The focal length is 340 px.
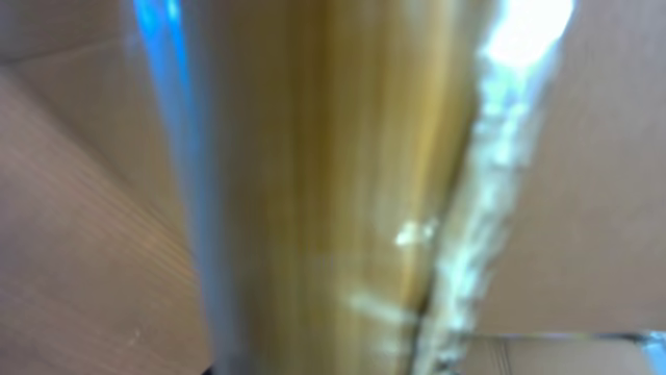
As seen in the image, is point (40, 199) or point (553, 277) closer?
point (40, 199)

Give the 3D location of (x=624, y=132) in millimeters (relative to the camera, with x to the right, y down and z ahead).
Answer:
(276, -50, 313)

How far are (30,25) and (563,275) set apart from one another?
0.641 metres

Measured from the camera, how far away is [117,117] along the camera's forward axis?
0.991ft

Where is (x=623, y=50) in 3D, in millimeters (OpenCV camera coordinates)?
(229, -105, 261)

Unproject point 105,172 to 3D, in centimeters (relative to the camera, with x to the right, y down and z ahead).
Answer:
(-21.8, -1.3, 32.5)

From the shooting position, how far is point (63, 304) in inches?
10.72

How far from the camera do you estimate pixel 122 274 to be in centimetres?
32.9

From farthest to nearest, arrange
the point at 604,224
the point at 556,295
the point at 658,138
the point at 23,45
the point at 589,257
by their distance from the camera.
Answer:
the point at 556,295
the point at 589,257
the point at 604,224
the point at 658,138
the point at 23,45

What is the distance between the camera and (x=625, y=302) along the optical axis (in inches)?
20.70

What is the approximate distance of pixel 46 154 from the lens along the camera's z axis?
27.3cm

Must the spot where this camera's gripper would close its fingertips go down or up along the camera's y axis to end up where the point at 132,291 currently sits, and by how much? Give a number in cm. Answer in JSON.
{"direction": "down", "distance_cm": 7.1}

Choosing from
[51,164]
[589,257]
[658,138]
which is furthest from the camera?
[589,257]

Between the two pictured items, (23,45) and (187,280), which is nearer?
(23,45)

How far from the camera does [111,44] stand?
252 mm

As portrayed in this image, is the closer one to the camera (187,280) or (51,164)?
(51,164)

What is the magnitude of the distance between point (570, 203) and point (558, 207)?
1.3cm

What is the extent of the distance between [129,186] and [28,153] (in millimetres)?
98

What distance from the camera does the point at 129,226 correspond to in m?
0.344

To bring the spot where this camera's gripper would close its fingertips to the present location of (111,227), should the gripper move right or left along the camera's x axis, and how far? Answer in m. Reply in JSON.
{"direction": "left", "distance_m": 0.211}

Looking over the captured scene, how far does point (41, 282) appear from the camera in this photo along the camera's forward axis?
258 millimetres

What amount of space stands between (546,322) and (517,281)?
0.538 feet

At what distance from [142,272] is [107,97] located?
0.180 metres

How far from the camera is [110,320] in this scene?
310 mm

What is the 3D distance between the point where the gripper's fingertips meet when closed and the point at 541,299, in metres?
0.553

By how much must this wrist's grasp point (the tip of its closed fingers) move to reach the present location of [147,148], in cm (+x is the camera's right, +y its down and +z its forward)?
(-18.0, -7.2, 23.6)

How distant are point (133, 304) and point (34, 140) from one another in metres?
0.176
